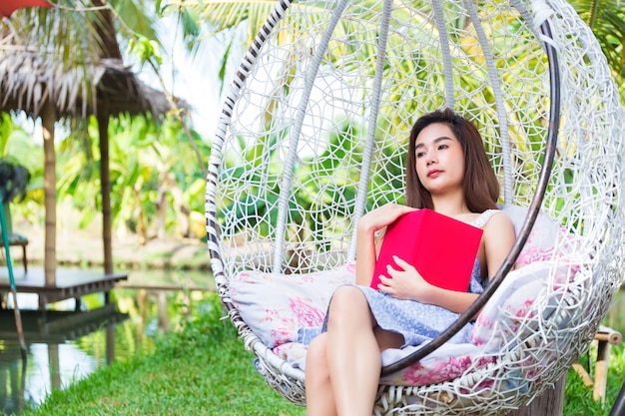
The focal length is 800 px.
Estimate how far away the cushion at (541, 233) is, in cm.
207.2
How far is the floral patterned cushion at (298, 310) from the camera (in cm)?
214.5
